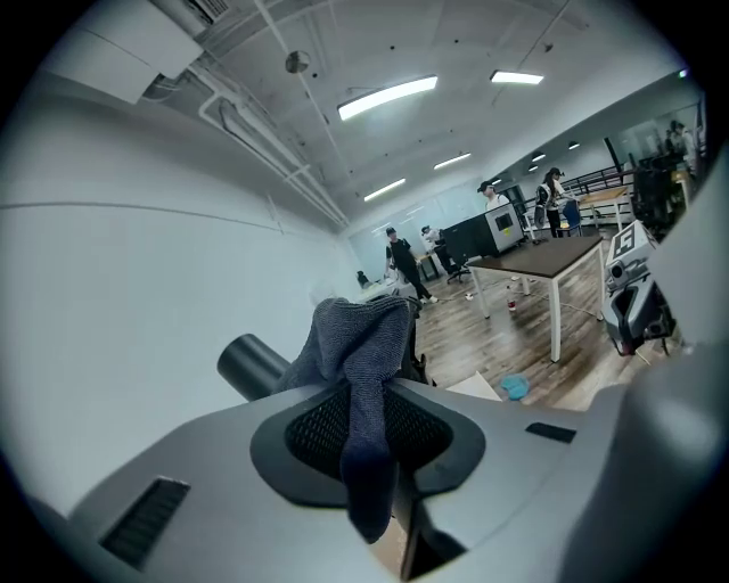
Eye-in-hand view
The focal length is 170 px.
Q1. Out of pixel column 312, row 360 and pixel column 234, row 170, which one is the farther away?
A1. pixel column 234, row 170

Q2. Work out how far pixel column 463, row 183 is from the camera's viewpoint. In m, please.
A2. 4.21 m

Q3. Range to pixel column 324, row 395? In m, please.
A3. 0.08 m

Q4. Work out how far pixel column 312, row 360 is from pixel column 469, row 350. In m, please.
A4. 2.03 m

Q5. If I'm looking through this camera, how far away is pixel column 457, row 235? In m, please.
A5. 1.98 m

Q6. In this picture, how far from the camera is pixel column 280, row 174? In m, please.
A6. 1.70 m

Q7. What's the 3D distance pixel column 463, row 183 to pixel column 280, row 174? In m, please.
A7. 5.06 m

